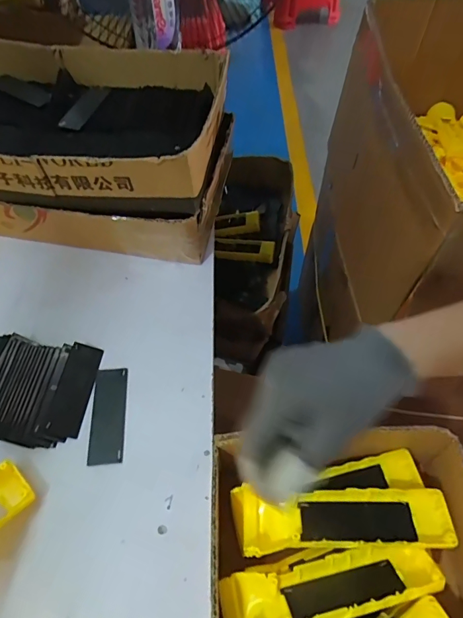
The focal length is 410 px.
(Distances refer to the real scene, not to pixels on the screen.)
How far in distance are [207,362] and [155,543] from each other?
16.7cm

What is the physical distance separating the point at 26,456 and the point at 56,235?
25.4 cm

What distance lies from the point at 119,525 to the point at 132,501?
2.0cm

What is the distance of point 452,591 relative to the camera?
0.34 metres

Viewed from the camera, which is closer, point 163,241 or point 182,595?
point 182,595

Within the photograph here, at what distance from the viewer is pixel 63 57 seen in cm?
52.3

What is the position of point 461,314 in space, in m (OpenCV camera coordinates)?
(0.168, 0.004, 0.300)

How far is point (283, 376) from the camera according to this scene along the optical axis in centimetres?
27.5

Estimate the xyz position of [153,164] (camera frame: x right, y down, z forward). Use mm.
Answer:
(-72, -133, 378)

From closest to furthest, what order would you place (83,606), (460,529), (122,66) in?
(83,606)
(460,529)
(122,66)

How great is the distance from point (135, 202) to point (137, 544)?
314mm

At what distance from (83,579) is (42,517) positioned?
6.1cm

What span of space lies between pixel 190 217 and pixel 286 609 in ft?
1.16

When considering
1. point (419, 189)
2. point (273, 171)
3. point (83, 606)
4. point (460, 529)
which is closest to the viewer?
point (83, 606)

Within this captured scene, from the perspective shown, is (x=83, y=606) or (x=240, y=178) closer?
(x=83, y=606)

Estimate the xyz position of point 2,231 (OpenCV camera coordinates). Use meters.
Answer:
(-0.280, -0.095, 0.502)

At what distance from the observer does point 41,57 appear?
52.3cm

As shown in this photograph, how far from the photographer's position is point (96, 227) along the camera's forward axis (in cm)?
45.7

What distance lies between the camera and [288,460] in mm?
260

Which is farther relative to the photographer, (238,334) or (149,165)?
(238,334)

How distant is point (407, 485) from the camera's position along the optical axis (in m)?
0.37

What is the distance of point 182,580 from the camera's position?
1.038ft

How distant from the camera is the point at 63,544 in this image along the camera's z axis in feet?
1.09
